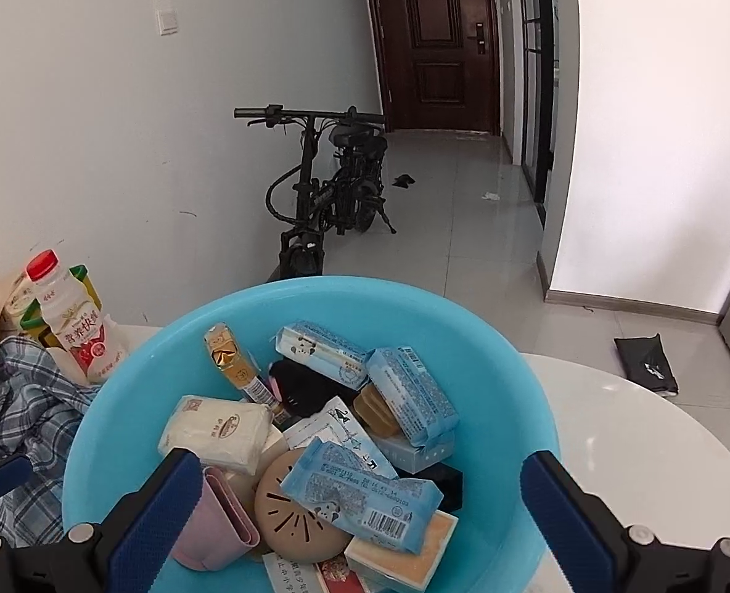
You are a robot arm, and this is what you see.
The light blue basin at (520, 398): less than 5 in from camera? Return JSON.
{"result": false}
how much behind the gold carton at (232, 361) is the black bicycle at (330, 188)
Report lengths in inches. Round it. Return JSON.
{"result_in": 49}
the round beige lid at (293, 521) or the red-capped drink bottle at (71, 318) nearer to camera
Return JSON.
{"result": "round beige lid"}
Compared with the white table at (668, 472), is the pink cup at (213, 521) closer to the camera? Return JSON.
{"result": true}
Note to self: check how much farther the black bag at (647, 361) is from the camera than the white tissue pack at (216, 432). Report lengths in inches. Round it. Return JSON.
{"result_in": 35}
